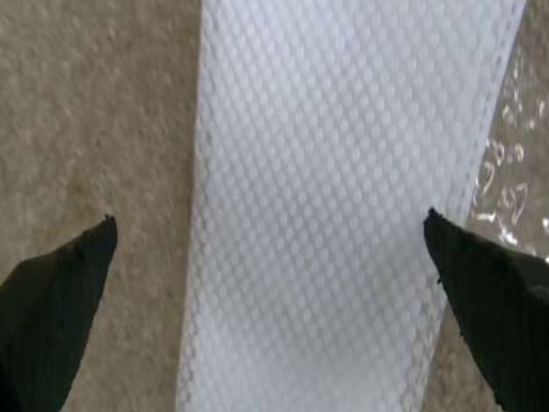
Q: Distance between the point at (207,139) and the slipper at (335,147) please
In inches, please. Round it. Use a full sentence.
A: The point at (207,139) and the slipper at (335,147) sit about 2 inches from each other.
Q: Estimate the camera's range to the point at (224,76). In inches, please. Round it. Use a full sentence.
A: The distance between the camera and the point at (224,76) comes out to 6 inches.
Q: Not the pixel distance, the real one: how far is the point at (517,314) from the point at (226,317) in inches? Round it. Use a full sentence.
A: The segment joining the point at (517,314) and the point at (226,317) has a length of 4 inches.
